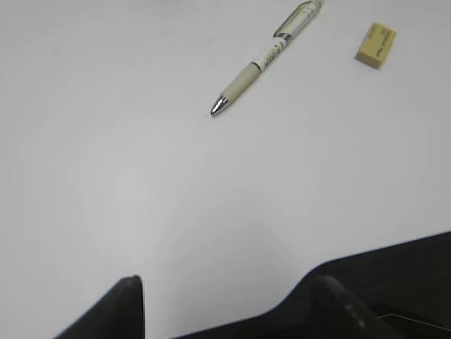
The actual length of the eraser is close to 0.03 meters.
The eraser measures 0.02 meters across.
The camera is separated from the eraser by 0.35 meters.
